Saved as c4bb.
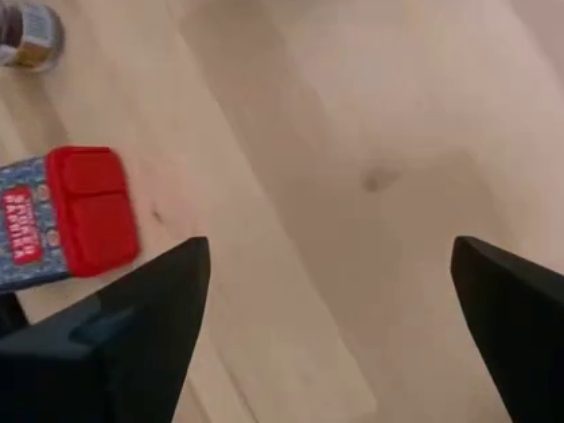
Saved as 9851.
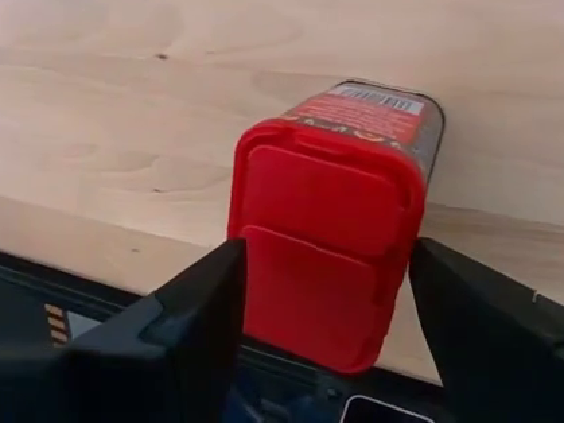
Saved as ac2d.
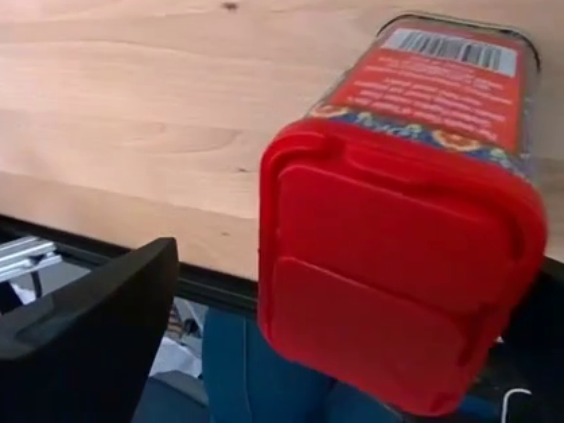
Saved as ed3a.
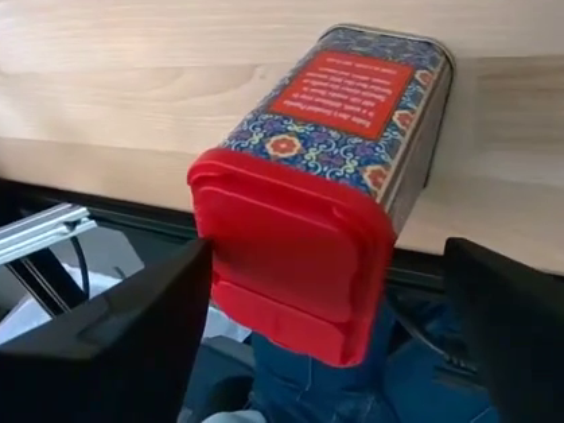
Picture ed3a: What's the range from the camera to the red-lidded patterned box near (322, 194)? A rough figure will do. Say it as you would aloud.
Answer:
Eight centimetres
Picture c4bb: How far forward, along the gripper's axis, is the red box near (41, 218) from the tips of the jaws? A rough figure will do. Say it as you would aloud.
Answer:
Ten centimetres
